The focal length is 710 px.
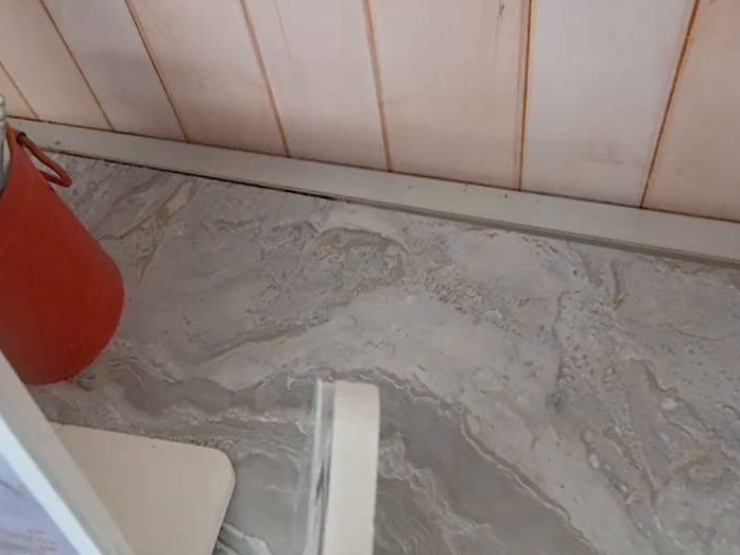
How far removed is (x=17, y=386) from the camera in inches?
6.78

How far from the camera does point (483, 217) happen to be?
411mm

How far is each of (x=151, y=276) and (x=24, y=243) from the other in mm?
99

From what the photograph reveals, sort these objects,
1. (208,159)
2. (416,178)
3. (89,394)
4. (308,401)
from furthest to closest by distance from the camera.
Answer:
(208,159)
(416,178)
(89,394)
(308,401)

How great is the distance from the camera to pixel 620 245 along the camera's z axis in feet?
1.288

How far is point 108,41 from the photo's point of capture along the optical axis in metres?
0.443

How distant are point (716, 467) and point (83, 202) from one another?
1.273ft

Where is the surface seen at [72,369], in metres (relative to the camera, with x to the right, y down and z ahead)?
(-0.175, 0.050, 0.393)

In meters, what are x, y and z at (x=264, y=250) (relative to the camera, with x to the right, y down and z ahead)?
(-0.065, -0.013, 0.418)

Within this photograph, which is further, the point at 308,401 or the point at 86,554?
the point at 308,401

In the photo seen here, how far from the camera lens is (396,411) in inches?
14.02

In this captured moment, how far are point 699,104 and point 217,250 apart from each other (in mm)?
255

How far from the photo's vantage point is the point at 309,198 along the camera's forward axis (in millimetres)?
431

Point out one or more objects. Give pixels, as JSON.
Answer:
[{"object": "angled holder", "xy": [351, 527]}]

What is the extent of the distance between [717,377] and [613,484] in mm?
67

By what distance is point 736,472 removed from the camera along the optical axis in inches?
12.44

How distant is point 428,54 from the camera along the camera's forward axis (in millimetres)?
377
